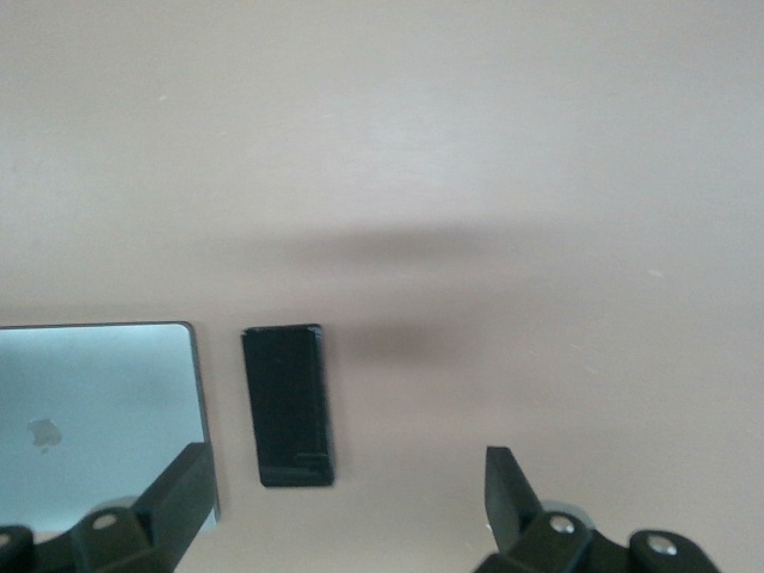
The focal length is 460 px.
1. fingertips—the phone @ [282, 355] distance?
264mm
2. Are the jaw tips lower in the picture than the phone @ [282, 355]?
yes
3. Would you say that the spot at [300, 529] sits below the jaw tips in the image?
yes
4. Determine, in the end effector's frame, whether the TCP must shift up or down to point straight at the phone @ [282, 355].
down
